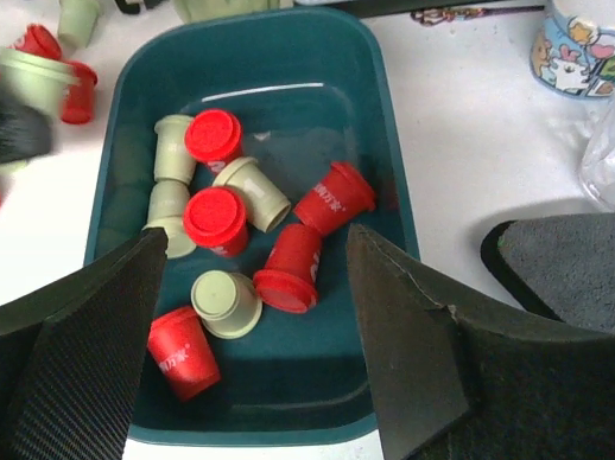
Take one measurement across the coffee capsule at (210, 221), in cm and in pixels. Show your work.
Physical size ≈ 3.6 cm
Opposite edges: (184, 221), (247, 221)
Size in the image = 247 - 184 = 63 px
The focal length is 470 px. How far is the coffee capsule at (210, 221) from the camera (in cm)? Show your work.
Depth = focal length × physical size / size in the image = 470 × 3.6 / 63 = 26.9 cm
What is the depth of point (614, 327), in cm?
19.1
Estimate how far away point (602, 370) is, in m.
0.043
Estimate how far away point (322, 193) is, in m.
0.273
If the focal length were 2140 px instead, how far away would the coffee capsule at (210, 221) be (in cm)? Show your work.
Depth = focal length × physical size / size in the image = 2140 × 3.6 / 63 = 122.3 cm
